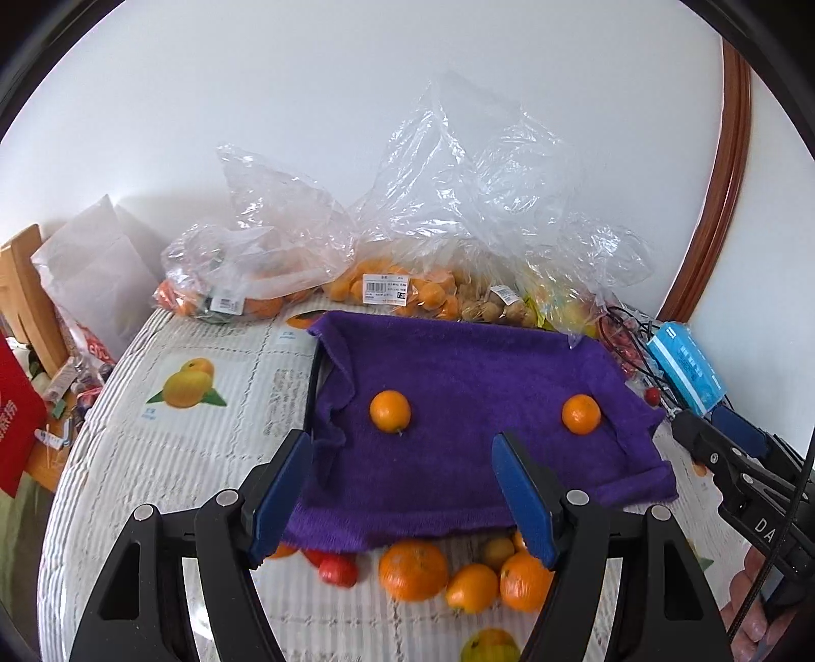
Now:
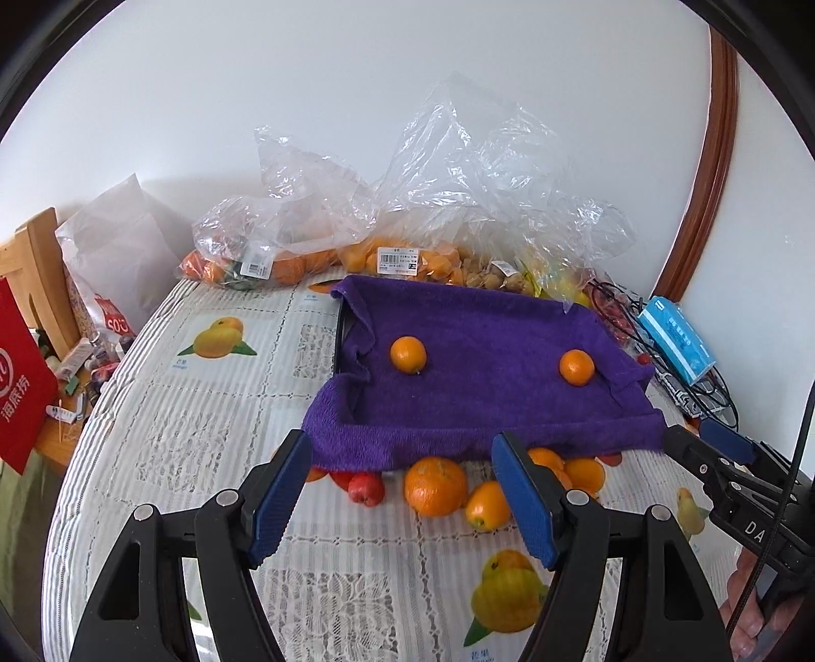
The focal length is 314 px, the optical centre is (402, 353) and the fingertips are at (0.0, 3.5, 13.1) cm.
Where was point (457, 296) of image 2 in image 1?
[450, 332]
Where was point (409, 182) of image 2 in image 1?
[394, 204]
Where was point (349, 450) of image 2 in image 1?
[318, 533]
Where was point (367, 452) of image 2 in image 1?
[337, 537]
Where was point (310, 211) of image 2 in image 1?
[280, 242]
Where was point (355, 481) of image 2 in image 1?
[326, 564]
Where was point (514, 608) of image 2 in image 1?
out of view
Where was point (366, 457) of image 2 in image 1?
[337, 541]
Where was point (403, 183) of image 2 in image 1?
[387, 204]
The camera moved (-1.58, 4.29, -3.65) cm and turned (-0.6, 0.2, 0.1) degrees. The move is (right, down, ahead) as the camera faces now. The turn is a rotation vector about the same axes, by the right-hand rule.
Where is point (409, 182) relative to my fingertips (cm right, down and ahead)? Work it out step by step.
Match in image 1: (394, 204)
Lens distortion: too large to triangulate
Depth ≈ 27.9 cm
Right of the camera ≈ 0.8 cm
Down from the camera ≈ -17.0 cm
From the fingertips = (right, down, depth) − fingertips = (0.8, -17.0, 27.9) − (0.0, 3.5, 13.1) = (0.8, -20.5, 14.8) cm
Between the fingers? no
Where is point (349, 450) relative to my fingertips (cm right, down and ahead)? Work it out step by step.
Match in image 1: (318, 533)
Lens distortion: too large to triangulate
Depth ≈ 20.0 cm
Right of the camera ≈ -3.5 cm
Down from the camera ≈ 6.5 cm
From the fingertips = (right, down, depth) − fingertips = (-3.5, 6.5, 20.0) − (0.0, 3.5, 13.1) = (-3.5, 3.0, 6.9) cm
Between the fingers? no
